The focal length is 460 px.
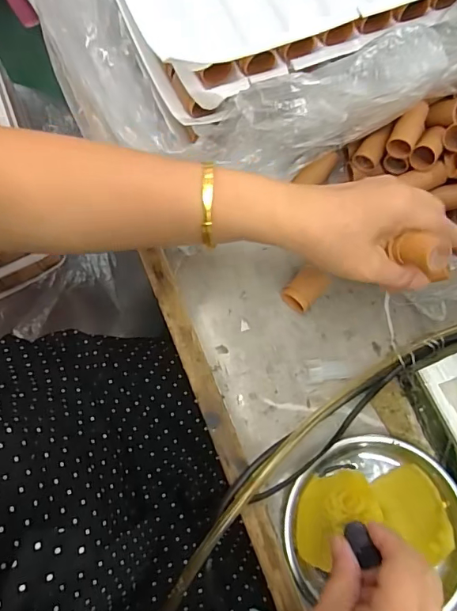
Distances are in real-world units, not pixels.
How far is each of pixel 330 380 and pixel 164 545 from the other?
0.226 metres

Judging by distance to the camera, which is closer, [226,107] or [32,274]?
[226,107]

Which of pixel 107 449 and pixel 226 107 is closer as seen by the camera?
pixel 226 107

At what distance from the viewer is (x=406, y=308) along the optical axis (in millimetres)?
380

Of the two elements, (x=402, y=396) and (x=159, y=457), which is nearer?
(x=402, y=396)

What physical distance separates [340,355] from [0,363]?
312 mm

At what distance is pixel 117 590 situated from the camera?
13.30 inches

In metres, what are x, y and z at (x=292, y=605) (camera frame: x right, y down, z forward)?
(0.043, 0.204, 0.304)

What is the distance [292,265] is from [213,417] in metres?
0.149

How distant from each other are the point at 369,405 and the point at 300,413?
5.5 centimetres

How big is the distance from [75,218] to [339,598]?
28.0 centimetres

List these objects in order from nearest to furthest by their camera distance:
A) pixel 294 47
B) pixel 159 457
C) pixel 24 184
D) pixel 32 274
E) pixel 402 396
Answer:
pixel 24 184 → pixel 294 47 → pixel 402 396 → pixel 159 457 → pixel 32 274

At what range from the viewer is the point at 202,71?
1.059 ft

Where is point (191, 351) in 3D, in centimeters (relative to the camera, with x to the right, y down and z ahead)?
(-2.9, 3.6, 35.7)

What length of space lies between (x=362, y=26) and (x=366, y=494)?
343 millimetres

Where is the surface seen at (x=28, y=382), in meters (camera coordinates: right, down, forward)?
(-0.178, 0.069, 0.410)

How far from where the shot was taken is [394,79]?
0.294 metres

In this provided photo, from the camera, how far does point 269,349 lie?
38.2cm

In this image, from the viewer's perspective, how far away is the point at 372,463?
35.0 centimetres

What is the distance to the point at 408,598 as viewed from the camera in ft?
0.766

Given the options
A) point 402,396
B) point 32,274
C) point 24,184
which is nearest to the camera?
point 24,184

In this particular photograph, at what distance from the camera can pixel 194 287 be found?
0.393 metres

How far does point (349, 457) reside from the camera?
347mm
